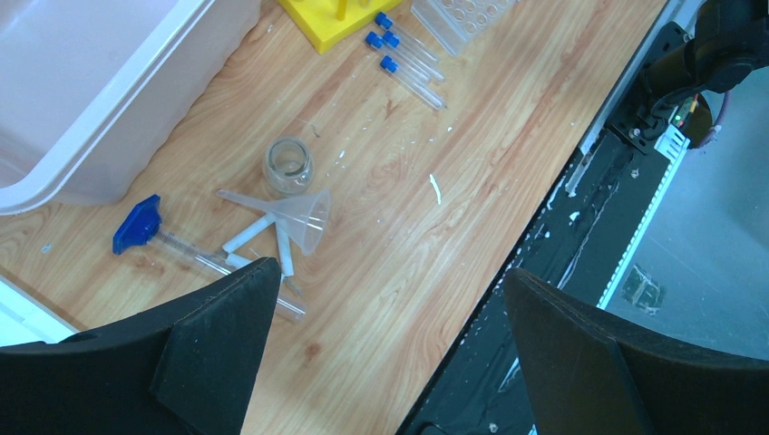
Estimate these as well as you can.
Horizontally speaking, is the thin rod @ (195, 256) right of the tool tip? No
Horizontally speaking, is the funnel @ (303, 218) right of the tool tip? No
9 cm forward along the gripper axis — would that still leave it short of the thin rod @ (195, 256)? Yes
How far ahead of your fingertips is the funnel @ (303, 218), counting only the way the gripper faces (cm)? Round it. 16 cm
